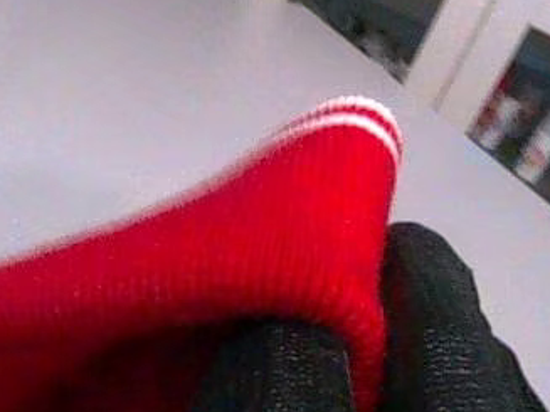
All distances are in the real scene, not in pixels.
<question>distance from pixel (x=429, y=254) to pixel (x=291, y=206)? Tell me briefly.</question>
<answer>roughly 19 millimetres</answer>
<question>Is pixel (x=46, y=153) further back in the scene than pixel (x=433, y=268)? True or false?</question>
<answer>True.</answer>
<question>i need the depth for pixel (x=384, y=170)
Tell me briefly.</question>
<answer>About 86 millimetres.</answer>
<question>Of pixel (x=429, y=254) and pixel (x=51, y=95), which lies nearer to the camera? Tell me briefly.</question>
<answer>pixel (x=429, y=254)</answer>
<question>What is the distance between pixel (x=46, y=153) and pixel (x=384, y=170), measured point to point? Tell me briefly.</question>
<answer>It comes to 344 millimetres.</answer>
